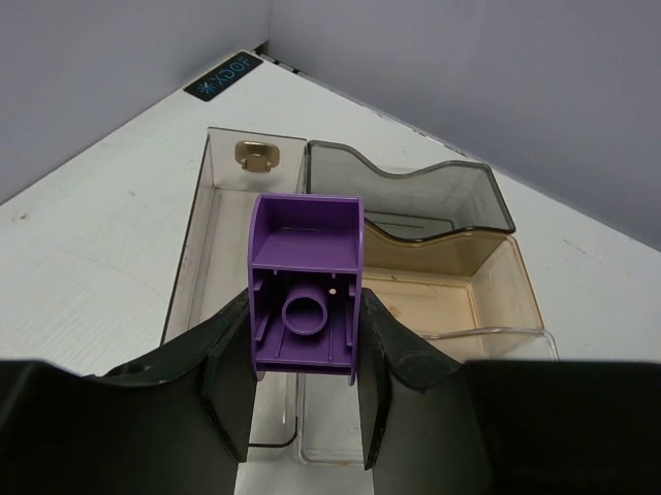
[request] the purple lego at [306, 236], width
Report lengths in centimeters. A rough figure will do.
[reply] 3 centimeters
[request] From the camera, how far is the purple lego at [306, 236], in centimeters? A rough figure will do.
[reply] 14 centimeters
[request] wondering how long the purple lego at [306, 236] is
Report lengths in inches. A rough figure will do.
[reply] 2 inches
